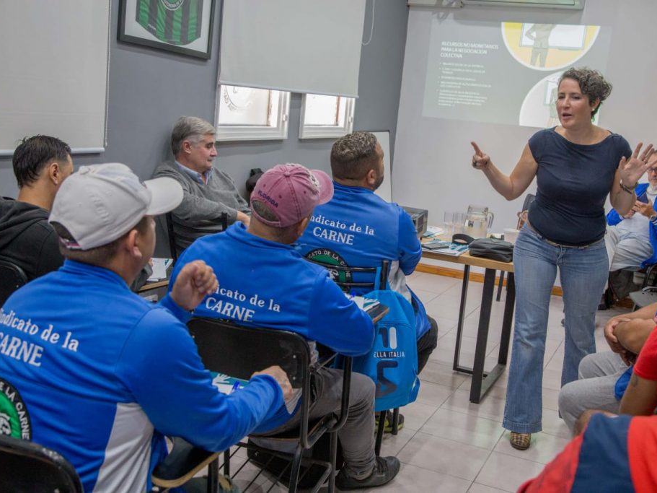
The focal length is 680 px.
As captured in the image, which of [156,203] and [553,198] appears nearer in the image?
[156,203]

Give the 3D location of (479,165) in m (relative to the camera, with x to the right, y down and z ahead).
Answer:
(0.64, -0.35, 2.92)

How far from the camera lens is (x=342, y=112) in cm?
584

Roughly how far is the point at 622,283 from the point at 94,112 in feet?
13.5

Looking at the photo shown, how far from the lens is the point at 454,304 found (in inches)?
217

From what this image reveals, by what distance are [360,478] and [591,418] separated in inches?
66.5

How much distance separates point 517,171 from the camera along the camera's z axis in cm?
299

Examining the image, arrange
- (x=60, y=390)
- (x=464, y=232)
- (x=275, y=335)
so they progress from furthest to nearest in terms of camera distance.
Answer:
1. (x=464, y=232)
2. (x=275, y=335)
3. (x=60, y=390)

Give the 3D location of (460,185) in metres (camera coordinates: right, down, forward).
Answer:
(1.25, -0.58, 6.48)

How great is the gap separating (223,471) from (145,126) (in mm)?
1882

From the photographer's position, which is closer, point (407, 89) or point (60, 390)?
point (60, 390)

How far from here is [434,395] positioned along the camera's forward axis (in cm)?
359

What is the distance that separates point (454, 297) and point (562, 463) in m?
4.86

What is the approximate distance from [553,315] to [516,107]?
1947 millimetres

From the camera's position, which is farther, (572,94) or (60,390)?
(572,94)

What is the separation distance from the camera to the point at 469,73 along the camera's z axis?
6.30 meters

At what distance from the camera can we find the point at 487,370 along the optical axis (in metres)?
4.01

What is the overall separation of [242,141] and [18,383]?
11.4 ft

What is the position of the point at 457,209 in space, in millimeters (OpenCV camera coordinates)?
(1232, -351, 6514)

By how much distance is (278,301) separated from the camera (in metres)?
1.80

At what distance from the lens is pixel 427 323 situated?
2.85m

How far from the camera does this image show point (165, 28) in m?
3.62

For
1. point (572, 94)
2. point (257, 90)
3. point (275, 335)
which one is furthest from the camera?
point (257, 90)
